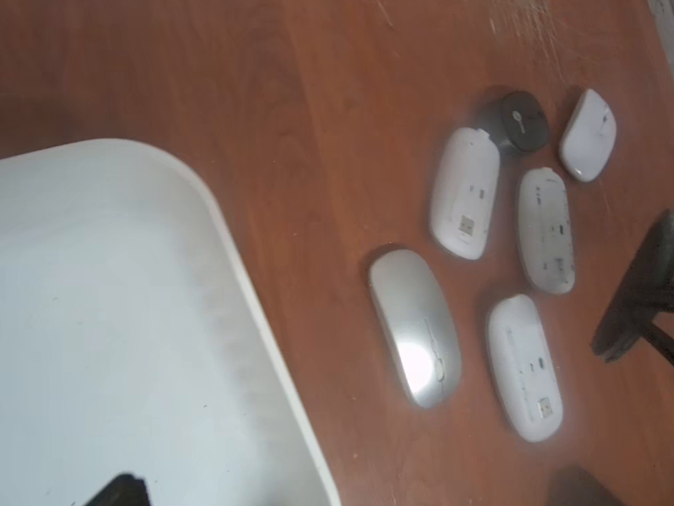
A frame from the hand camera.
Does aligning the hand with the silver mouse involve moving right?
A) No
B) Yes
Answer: B) Yes
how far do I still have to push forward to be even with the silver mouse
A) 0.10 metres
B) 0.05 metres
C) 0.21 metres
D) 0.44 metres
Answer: C) 0.21 metres
